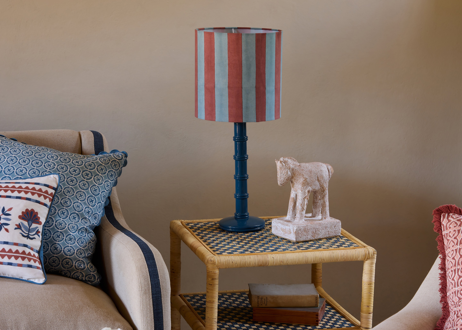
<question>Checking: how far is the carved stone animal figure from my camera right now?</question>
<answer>The image puts the carved stone animal figure at a depth of 2.10 meters.</answer>
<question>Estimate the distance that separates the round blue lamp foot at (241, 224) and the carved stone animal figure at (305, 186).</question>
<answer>The direct distance between the round blue lamp foot at (241, 224) and the carved stone animal figure at (305, 186) works out to 0.24 meters.</answer>
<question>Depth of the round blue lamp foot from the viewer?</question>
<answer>The depth at the round blue lamp foot is 2.19 meters.</answer>
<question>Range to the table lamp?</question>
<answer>The depth at the table lamp is 2.05 meters.</answer>
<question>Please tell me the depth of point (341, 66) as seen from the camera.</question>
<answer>Along the camera's viewing axis, point (341, 66) is 2.63 meters out.</answer>
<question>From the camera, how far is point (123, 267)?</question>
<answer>Looking through the camera, point (123, 267) is about 1.88 meters away.</answer>
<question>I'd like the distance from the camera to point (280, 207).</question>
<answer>Point (280, 207) is at a depth of 2.69 meters.</answer>
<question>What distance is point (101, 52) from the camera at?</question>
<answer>Point (101, 52) lies at roughly 2.44 meters from the camera.</answer>
